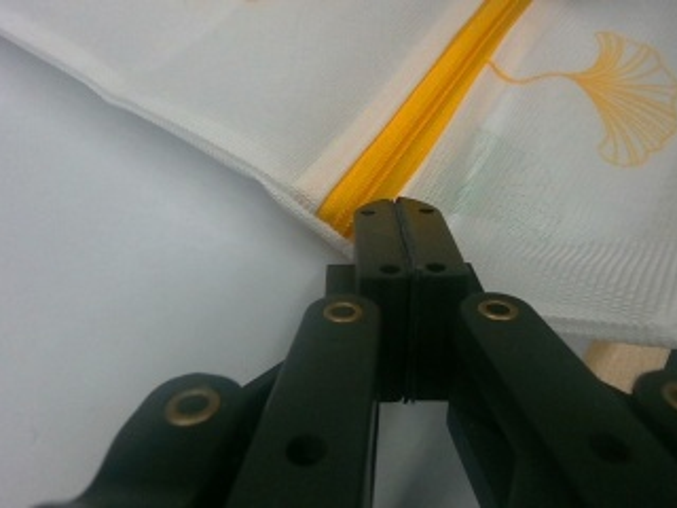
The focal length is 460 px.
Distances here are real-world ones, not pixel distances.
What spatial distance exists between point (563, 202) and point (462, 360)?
2.04 inches

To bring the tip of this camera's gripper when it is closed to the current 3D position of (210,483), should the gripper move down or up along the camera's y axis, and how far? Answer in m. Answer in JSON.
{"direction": "down", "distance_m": 0.018}

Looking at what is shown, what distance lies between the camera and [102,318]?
106 millimetres

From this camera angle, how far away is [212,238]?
0.114 m

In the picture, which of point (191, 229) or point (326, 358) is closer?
point (326, 358)

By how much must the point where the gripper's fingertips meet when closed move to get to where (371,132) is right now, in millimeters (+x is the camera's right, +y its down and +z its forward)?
(-8, -37, 2)

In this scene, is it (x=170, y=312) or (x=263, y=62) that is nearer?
(x=170, y=312)

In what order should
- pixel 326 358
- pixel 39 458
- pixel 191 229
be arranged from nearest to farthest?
pixel 326 358 < pixel 39 458 < pixel 191 229

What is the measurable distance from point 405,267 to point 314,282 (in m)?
0.033

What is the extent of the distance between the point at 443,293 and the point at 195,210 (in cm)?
7.1

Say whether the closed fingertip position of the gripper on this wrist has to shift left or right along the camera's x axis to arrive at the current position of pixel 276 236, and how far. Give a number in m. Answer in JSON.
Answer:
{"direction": "left", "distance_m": 0.031}

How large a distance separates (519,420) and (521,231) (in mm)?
56

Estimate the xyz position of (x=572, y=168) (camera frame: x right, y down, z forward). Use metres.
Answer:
(0.055, -0.020, 0.105)

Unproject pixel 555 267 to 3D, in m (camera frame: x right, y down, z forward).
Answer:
(0.046, 0.003, 0.094)

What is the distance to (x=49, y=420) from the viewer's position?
96mm

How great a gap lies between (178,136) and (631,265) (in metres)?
0.116

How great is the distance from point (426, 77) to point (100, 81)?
0.313 feet

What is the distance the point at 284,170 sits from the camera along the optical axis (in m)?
0.111

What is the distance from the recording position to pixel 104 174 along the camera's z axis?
12.6cm

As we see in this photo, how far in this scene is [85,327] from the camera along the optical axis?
0.105 m

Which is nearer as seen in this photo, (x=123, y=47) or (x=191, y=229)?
(x=191, y=229)

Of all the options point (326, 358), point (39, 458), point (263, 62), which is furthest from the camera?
point (263, 62)

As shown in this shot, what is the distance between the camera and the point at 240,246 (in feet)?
0.368

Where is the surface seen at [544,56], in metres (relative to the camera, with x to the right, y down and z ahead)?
(0.059, -0.057, 0.128)

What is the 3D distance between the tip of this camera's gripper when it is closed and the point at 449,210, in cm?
2.1

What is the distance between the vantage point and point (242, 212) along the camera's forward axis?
0.117 m

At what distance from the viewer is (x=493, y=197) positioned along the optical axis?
103 mm
